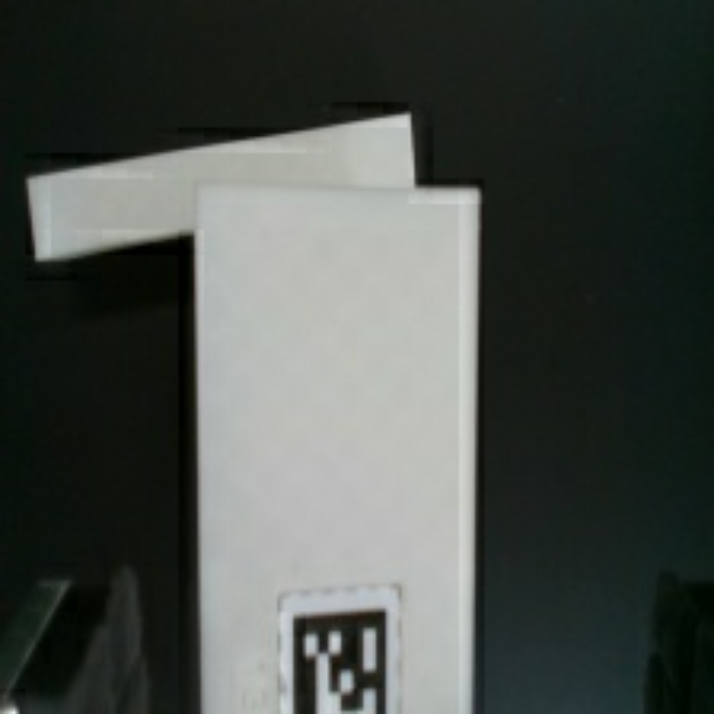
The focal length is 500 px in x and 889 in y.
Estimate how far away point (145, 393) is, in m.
0.25
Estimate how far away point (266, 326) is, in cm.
9.9
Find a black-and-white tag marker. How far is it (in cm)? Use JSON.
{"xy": [339, 648], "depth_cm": 10.6}
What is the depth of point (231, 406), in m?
0.10
